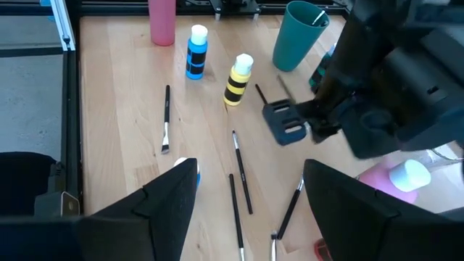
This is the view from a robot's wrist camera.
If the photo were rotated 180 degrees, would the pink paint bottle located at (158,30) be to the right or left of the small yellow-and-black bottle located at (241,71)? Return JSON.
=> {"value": "right"}
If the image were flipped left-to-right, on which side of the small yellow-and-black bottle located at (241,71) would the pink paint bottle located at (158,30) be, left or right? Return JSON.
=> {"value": "right"}
